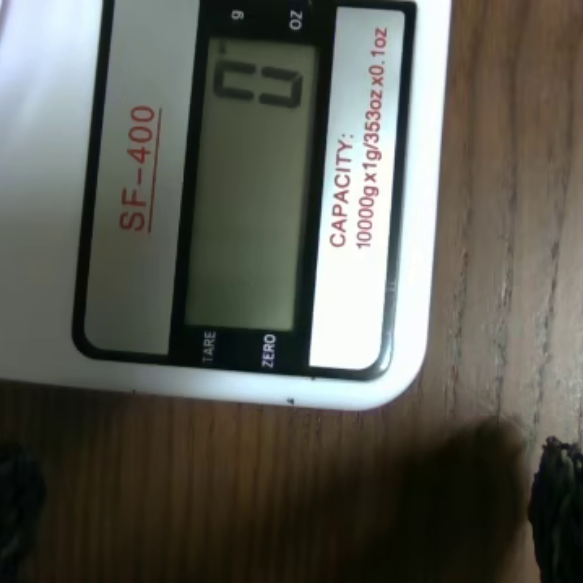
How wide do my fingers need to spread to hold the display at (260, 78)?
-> 20 mm.
